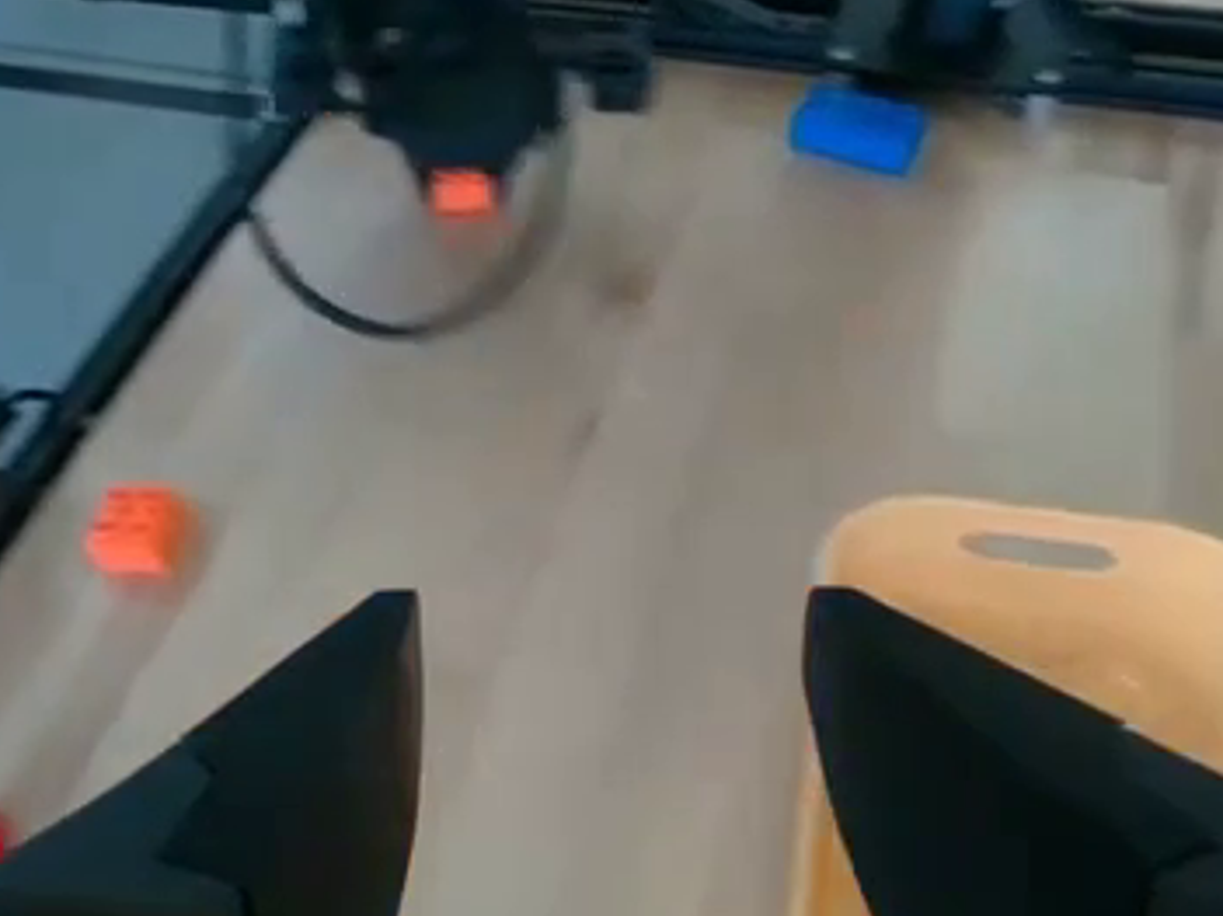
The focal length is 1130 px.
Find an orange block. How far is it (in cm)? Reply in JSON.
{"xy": [144, 527], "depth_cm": 48.9}
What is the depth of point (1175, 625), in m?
0.382
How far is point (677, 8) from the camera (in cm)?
67.6
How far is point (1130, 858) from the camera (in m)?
0.062
